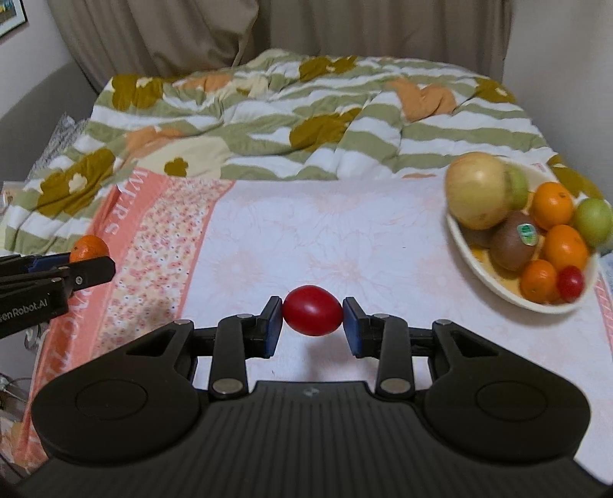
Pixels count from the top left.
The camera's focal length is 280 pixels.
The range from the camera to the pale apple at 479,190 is 20.2 cm.
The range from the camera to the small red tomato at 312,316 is 12.9 cm.
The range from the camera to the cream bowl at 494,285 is 19.5 cm.
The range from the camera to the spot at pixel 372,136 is 60.1 cm.
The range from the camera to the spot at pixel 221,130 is 78.8 cm.
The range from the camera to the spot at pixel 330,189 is 33.2 cm.
